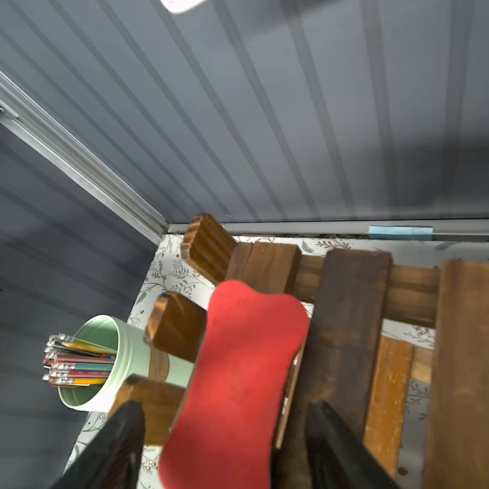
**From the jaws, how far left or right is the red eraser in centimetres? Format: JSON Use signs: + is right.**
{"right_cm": -0.4}

